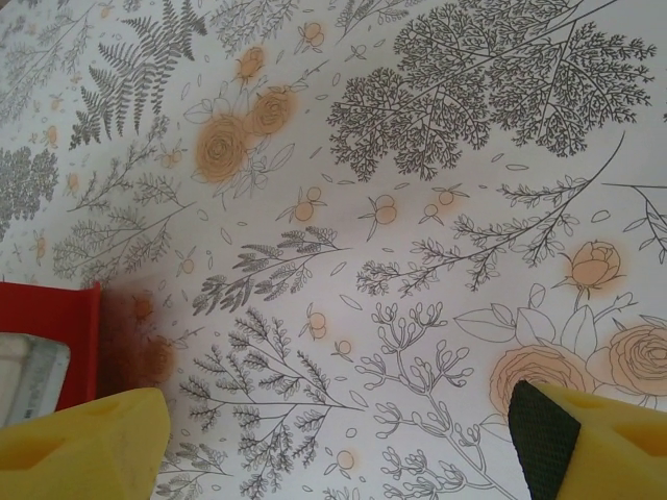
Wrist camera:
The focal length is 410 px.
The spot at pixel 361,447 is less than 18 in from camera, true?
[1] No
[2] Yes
2
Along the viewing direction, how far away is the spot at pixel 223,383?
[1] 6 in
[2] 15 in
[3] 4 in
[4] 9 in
4
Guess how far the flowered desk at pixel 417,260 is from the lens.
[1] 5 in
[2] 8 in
2
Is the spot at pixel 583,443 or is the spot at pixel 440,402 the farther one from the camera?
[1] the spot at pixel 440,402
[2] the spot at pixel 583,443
1
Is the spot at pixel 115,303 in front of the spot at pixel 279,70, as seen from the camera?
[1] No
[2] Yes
1
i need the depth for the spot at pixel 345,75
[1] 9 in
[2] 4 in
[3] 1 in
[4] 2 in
1
